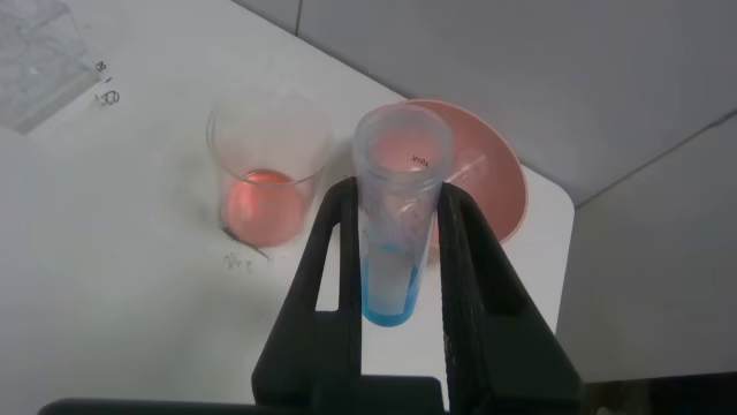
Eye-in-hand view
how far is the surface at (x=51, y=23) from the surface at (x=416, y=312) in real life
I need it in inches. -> 14.8 in.
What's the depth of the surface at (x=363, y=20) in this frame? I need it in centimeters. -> 39.0 cm.
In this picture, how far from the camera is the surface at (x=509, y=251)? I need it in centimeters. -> 38.2 cm.
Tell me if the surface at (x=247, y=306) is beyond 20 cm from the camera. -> Yes.
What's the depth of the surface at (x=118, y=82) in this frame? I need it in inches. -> 13.7 in.
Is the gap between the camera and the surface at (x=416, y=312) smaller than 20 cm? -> No.
